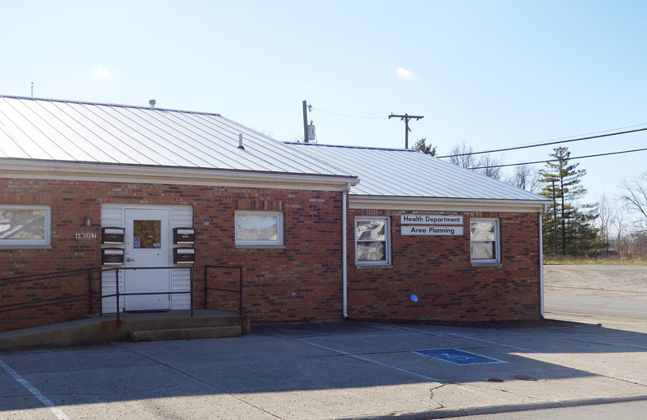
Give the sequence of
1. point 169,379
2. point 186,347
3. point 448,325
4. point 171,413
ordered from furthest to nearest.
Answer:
1. point 448,325
2. point 186,347
3. point 169,379
4. point 171,413

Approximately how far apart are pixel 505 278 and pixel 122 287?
35.3 ft

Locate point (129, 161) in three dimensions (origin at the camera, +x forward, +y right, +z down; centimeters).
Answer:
(1288, -382, -96)

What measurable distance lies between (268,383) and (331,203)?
7.02m

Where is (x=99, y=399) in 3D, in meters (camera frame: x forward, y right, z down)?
(7.30, -2.51, 2.12)

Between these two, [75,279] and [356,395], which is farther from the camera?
[75,279]

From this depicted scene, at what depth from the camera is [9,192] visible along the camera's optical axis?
465 inches

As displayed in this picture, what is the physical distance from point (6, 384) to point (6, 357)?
74.2 inches

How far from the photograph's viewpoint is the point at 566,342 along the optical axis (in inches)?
542

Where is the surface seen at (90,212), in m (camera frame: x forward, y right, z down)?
(12.50, -4.45, 0.04)

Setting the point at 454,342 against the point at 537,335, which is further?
the point at 537,335

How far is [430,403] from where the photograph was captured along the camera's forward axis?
7.71 meters

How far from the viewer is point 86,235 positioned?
492 inches

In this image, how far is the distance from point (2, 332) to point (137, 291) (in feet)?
8.33

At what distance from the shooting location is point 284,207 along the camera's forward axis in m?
14.3

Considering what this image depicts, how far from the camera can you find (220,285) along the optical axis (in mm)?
13641

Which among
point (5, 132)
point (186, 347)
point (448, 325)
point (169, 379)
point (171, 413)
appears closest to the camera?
point (171, 413)

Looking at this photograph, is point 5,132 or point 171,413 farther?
point 5,132

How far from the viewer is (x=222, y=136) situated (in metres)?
16.6

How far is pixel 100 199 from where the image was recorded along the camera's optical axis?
12.6m

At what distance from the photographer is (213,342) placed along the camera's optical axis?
11359 mm

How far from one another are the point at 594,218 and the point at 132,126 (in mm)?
65073

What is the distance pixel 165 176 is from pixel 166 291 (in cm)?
234
